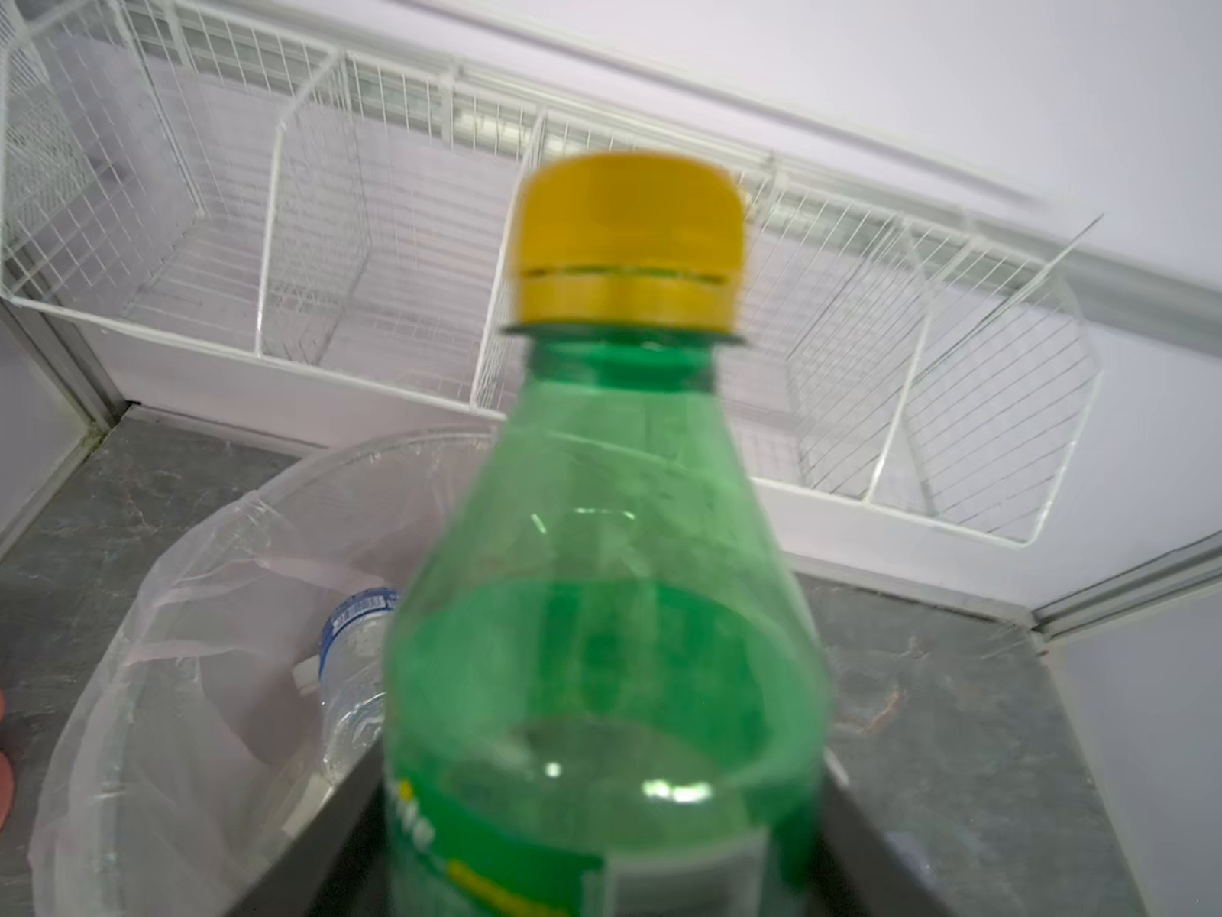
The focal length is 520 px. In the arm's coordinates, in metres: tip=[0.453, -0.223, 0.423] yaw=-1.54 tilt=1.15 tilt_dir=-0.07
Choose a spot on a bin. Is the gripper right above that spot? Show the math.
Bin: pixel (166, 604)
Where the gripper would land: (452, 860)
Gap right in the picture ≈ -0.139 m
Gap up in the picture ≈ 0.069 m
Picture right, in the arm's axes = (cos(yaw), sin(yaw)) = (cos(-1.54), sin(-1.54)) = (0.031, -1.000)
Picture up, in the arm's axes = (-sin(yaw), cos(yaw)) = (1.000, 0.031)
Move = gap right × picture right + gap up × picture up = -0.139 × (0.031, -1.000) + 0.069 × (1.000, 0.031) = (0.065, 0.141) m
New position = tip + move = (0.453, -0.223) + (0.065, 0.141) = (0.518, -0.082) m
Length of the move = √(0.065² + 0.141²) = 0.155 m
Lined up (within 0.02 m)? 0.155 ≥ 0.02, so no
